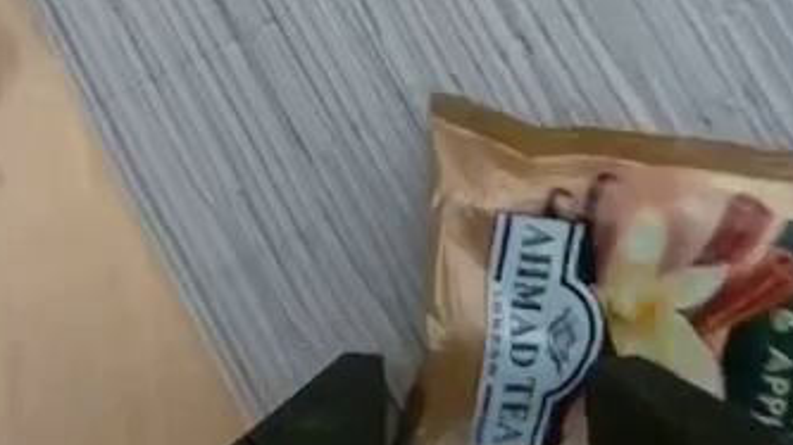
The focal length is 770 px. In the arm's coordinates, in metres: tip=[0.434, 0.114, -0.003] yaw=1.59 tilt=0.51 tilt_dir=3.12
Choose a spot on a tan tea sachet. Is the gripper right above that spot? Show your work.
Tan tea sachet: at (691, 331)
Going straight down, the gripper lands at: (489, 368)
Error right in the picture ≈ 0.026 m
Error up in the picture ≈ 0.004 m
Picture right, in the arm's axes = (cos(yaw), sin(yaw)) = (cos(1.59), sin(1.59)) = (-0.019, 1.000)
Picture up, in the arm's axes = (-sin(yaw), cos(yaw)) = (-1.000, -0.019)
Move = error right × picture right + error up × picture up = 0.026 × (-0.019, 1.000) + 0.004 × (-1.000, -0.019) = (-0.004, 0.026) m
Goal = tip + move = (0.434, 0.114) + (-0.004, 0.026) = (0.430, 0.140) m
Distance to move = √((-0.004)² + 0.026²) = 0.026 m
Lined up (within 0.02 m)? 0.026 ≥ 0.02, so no
